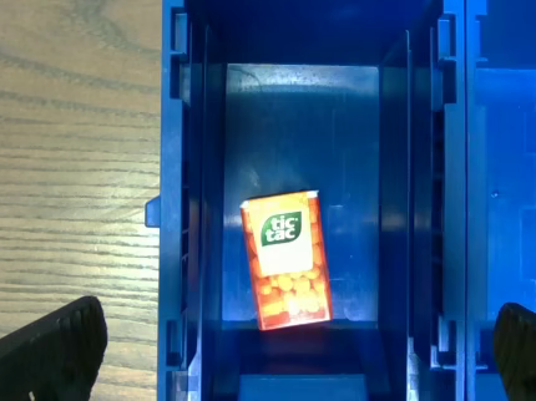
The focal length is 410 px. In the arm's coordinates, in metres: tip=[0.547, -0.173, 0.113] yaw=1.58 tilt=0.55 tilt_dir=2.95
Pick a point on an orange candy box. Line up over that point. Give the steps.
Orange candy box: at (288, 262)
Spot straight below the gripper: (280, 268)
Error right in the image: about 0.003 m
Error up in the image: about 0.003 m
Image right, in the arm's axes = (cos(yaw), sin(yaw)) = (cos(1.58), sin(1.58)) = (-0.009, 1.000)
Image up, in the arm's axes = (-sin(yaw), cos(yaw)) = (-1.000, -0.009)
Move = error right * image right + error up * image up = 0.003 * (-0.009, 1.000) + 0.003 * (-1.000, -0.009) = (-0.003, 0.003) m
Goal = tip + move = (0.547, -0.173) + (-0.003, 0.003) = (0.544, -0.170) m
Distance to move = sqrt((-0.003)^2 + 0.003^2) = 0.004 m
Lined up to begin with (within 0.02 m)? 0.004 < 0.02, so yes
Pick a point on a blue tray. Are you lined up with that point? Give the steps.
Blue tray: at (458, 101)
Spot straight below the gripper: (280, 268)
Error right in the image: about 0.054 m
Error up in the image: about 0.064 m
Image right, in the arm's axes = (cos(yaw), sin(yaw)) = (cos(1.58), sin(1.58)) = (-0.009, 1.000)
Image up, in the arm's axes = (-sin(yaw), cos(yaw)) = (-1.000, -0.009)
Move = error right * image right + error up * image up = 0.054 * (-0.009, 1.000) + 0.064 * (-1.000, -0.009) = (-0.064, 0.053) m
Goal = tip + move = (0.547, -0.173) + (-0.064, 0.053) = (0.483, -0.120) m
Distance to move = sqrt((-0.064)^2 + 0.053^2) = 0.083 m
Lined up (within 0.02 m)? 0.083 >= 0.02, so no
